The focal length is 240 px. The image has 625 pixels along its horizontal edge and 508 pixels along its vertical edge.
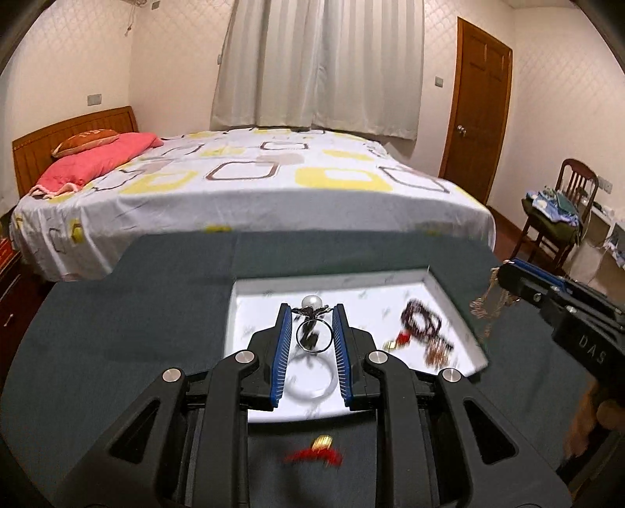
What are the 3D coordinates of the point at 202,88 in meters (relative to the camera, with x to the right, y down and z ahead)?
(-0.896, -1.333, 1.474)

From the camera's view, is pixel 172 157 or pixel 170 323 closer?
pixel 170 323

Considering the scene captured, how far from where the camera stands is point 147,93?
1374 mm

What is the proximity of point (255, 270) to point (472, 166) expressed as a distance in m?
2.547

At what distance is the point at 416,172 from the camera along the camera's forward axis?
2.940 feet

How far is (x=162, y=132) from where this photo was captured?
1.614m

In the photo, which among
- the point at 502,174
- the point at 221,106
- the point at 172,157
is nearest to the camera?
the point at 172,157

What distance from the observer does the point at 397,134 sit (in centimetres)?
175.8

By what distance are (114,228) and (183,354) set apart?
53.7cm

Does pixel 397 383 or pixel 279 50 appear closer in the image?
pixel 397 383

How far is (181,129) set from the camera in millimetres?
1634

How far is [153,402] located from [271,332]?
0.057 m

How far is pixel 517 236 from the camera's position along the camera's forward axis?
6.201ft

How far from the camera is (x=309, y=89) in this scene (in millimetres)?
1516

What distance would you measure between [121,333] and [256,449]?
25.7 centimetres

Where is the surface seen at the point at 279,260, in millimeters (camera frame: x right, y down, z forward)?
(-66, 17, 469)

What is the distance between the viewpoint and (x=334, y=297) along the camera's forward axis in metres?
0.368
